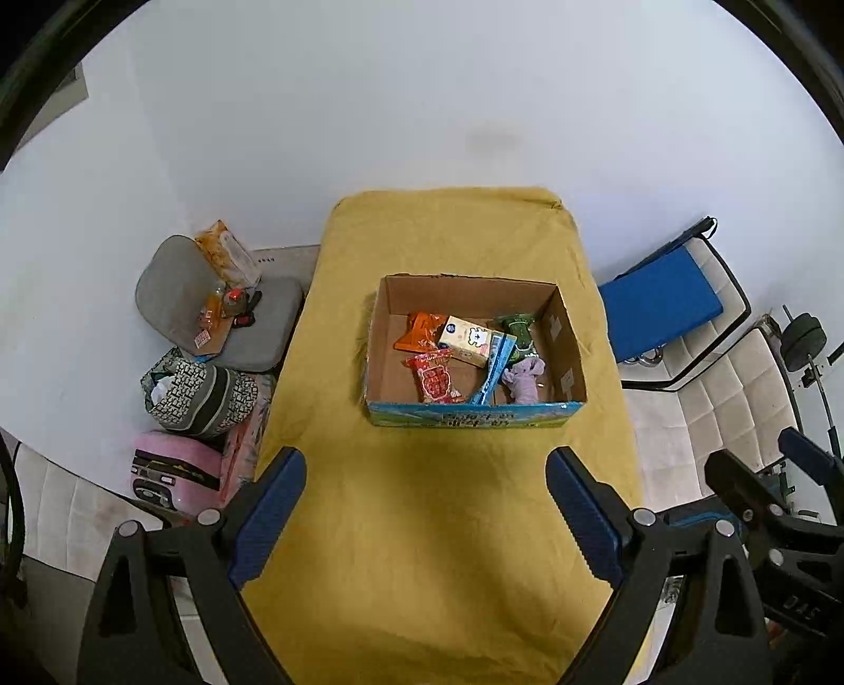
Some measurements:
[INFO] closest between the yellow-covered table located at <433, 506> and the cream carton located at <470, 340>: the yellow-covered table
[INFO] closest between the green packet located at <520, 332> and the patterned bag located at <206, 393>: the green packet
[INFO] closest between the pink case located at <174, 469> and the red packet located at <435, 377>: the red packet
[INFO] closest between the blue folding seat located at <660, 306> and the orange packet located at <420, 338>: the orange packet
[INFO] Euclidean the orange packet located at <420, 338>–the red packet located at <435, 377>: 8.1 centimetres
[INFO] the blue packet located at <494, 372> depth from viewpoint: 54.5 centimetres
